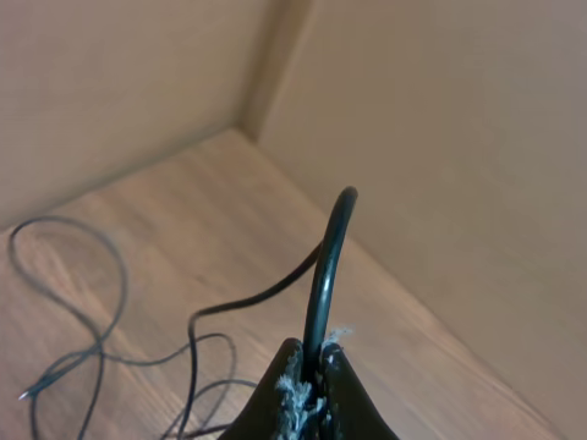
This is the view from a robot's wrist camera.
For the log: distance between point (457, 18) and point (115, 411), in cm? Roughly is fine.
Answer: 59 centimetres
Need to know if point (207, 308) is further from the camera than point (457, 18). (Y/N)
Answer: Y
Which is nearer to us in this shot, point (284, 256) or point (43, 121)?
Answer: point (43, 121)
